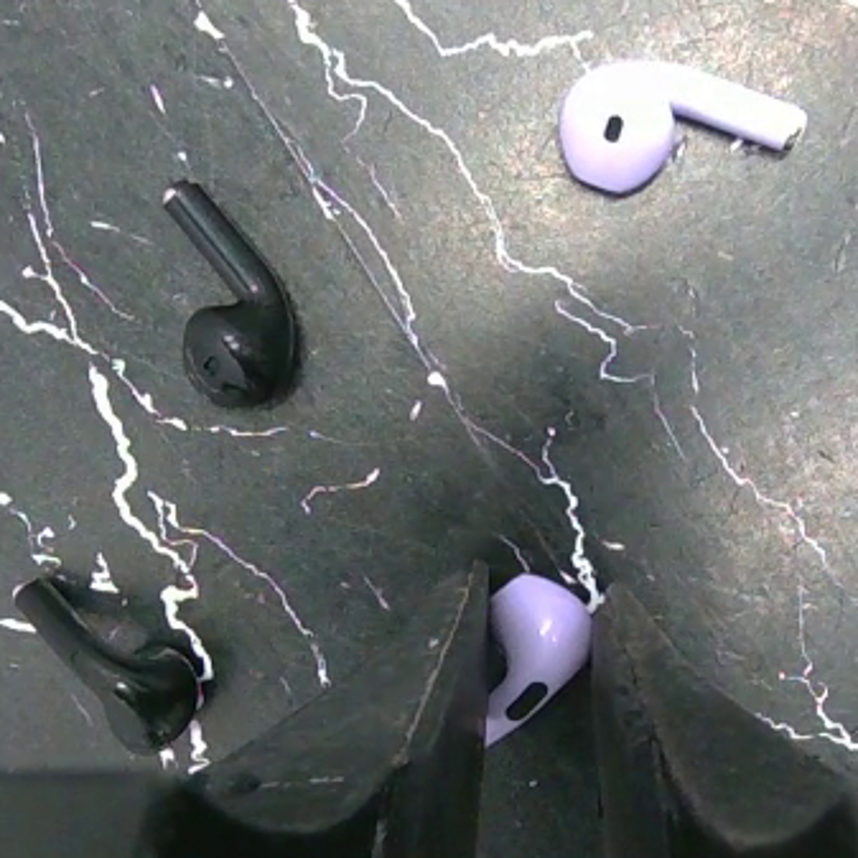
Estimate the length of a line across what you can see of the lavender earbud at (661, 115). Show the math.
Real span ≈ 2.7 cm
Endpoints: (561, 143), (752, 91)
Apparent span = sqrt((752 - 561)^2 + (143 - 91)^2) = 198 px
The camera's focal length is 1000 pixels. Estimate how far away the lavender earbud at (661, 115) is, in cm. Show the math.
Depth = focal length * real span / apparent span = 1000 * 2.7 / 198 = 13.6 cm
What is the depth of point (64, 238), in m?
0.146
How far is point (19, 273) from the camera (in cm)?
14.7
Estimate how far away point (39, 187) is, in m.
0.144
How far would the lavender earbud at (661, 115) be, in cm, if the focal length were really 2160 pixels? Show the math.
Depth = focal length * real span / apparent span = 2160 * 2.7 / 198 = 29.5 cm
